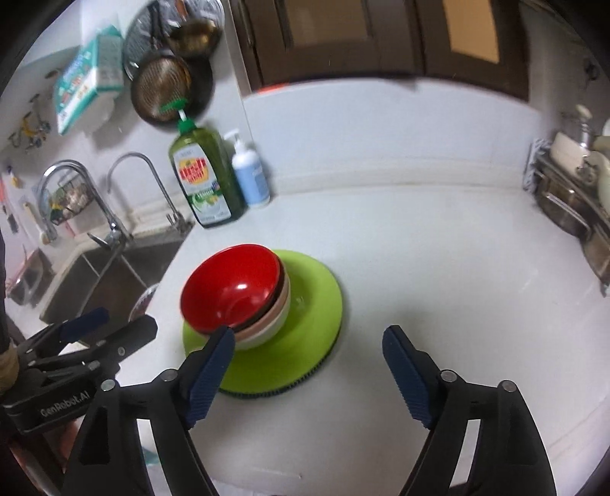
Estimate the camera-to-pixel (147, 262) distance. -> 56 cm.
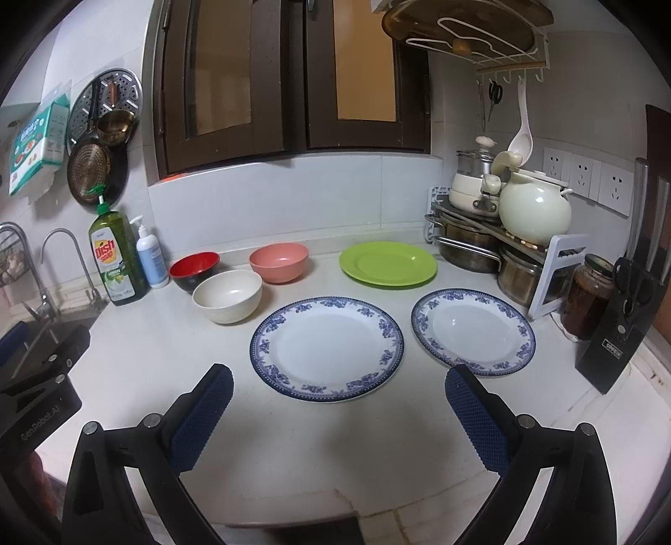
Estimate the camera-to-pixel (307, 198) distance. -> 56 cm.
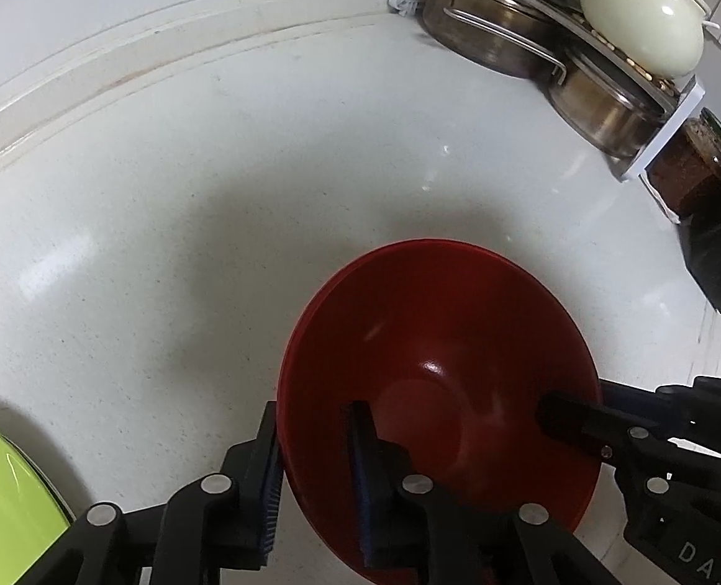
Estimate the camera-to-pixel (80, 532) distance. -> 5 cm.
